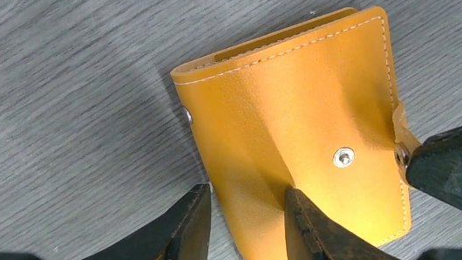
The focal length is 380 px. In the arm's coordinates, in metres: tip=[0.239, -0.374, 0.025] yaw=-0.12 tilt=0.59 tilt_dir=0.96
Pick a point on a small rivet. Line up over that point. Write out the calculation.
Small rivet: at (345, 153)
Spot straight below the gripper: (243, 194)
Error right in the picture: about 0.039 m
Error up in the picture: about 0.016 m
Picture right, in the arm's axes = (cos(yaw), sin(yaw)) = (cos(-0.12), sin(-0.12)) = (0.993, -0.120)
Picture up, in the arm's axes = (-sin(yaw), cos(yaw)) = (0.120, 0.993)
Move = error right * picture right + error up * picture up = 0.039 * (0.993, -0.120) + 0.016 * (0.120, 0.993) = (0.041, 0.011) m
New position = tip + move = (0.239, -0.374) + (0.041, 0.011) = (0.280, -0.363) m
Distance to move = sqrt(0.041^2 + 0.011^2) = 0.042 m
Lined up before the move (within 0.02 m)? 0.042 >= 0.02, so no
